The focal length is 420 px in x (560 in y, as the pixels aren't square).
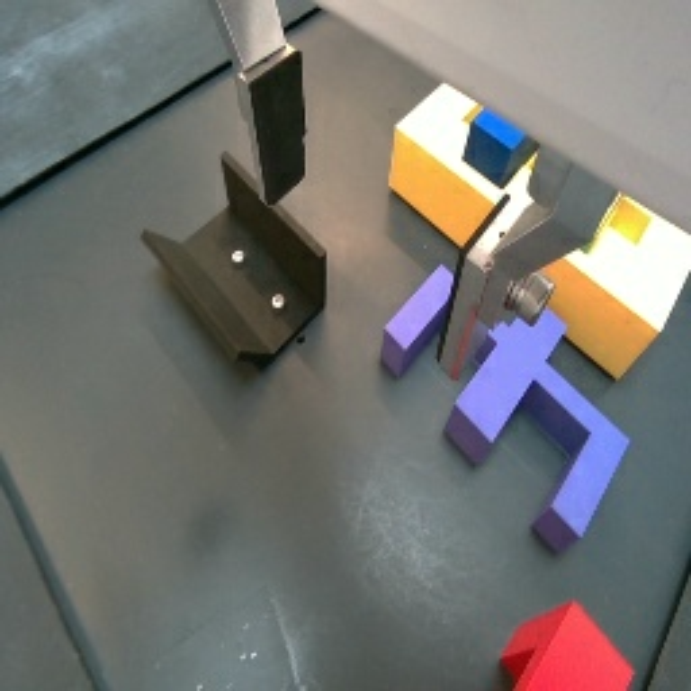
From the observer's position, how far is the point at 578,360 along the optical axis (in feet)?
1.088

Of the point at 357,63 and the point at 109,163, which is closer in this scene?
the point at 109,163

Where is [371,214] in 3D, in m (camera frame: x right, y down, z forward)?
(0.031, -0.091, 0.392)

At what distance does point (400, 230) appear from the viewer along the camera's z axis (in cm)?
38.5

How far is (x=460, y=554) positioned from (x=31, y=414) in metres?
0.307

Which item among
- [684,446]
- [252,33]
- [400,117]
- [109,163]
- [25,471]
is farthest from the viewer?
[400,117]

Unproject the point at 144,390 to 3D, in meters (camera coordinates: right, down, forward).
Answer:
(-0.143, 0.025, 0.311)

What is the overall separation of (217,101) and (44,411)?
295mm

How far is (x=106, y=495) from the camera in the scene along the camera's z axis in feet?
0.911

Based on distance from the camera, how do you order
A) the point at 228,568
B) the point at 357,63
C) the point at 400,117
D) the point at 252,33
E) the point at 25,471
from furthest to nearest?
the point at 357,63 > the point at 400,117 > the point at 25,471 > the point at 228,568 > the point at 252,33

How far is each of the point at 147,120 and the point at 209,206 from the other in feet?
0.409

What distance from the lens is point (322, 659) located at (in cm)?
24.2

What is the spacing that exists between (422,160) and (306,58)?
0.225 metres

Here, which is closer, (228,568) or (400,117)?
(228,568)

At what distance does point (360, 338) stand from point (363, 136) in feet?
0.630

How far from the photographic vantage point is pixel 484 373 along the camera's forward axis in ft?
0.949

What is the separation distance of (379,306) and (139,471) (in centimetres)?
20.1

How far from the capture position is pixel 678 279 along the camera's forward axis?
0.977 ft

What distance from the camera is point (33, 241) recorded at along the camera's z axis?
1.206 ft

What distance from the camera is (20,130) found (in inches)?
15.03

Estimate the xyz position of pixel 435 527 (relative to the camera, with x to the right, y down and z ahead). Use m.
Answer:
(0.064, 0.090, 0.275)

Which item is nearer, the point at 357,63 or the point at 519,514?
the point at 519,514

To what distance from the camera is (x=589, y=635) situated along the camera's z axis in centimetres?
19.1
